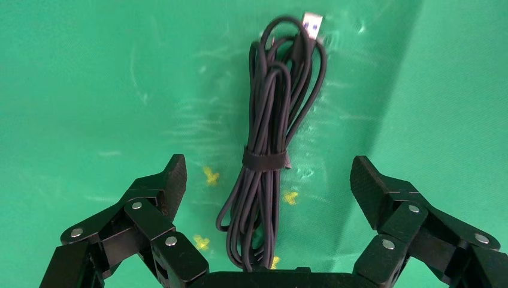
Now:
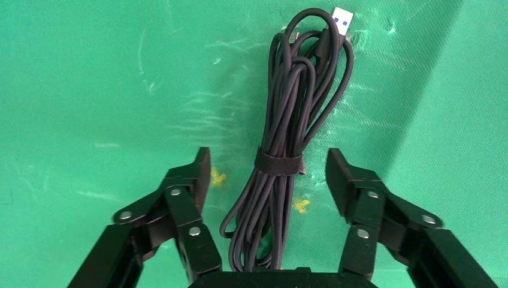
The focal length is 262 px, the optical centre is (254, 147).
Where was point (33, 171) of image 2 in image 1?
[45, 181]
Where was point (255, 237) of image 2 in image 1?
[248, 231]
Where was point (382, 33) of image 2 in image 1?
[352, 33]
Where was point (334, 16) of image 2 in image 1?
[304, 21]
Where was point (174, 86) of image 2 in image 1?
[165, 95]
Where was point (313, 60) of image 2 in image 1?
[289, 63]
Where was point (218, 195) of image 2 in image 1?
[213, 193]
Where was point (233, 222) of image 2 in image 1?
[227, 216]
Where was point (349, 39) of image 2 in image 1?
[322, 40]
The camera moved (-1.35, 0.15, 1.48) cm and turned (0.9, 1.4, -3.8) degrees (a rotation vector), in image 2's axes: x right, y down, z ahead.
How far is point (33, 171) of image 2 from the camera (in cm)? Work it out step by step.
Match in image 1: (45, 181)
Lens distortion: small
With the camera's turn undone = (45, 181) rotated by (-0.9, -1.4, 3.8) degrees = (32, 171)
Disparity in x = 32 − 33 = -1 px, too small to triangulate
Estimated depth ≈ 19.9 cm
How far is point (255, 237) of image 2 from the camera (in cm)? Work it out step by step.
Match in image 1: (248, 231)
Lens distortion: small
With the camera's turn undone = (248, 231) rotated by (-0.9, -1.4, 3.8) degrees = (236, 235)
Disparity in x = 236 − 255 = -19 px
Pixels from centre = 236 − 254 = -18 px
Depth = (focal length × move right − pixels from centre × move ahead) / disparity = (262 × (-1.35) − (-18) × 1.48) / (-19) = (-353.7 − (-26.64)) / (-19) = -327.06 / (-19) = 17.2 cm
